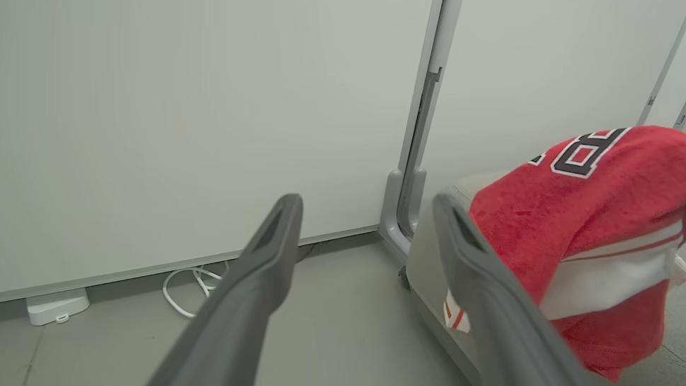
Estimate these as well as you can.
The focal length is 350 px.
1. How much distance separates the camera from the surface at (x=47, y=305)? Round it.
67 cm.
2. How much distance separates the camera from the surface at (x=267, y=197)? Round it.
75 cm.
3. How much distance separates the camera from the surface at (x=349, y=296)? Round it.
80 cm.
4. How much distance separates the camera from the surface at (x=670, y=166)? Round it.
18 cm.
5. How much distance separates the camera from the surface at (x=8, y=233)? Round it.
59 cm.
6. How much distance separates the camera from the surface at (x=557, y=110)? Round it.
100 cm.
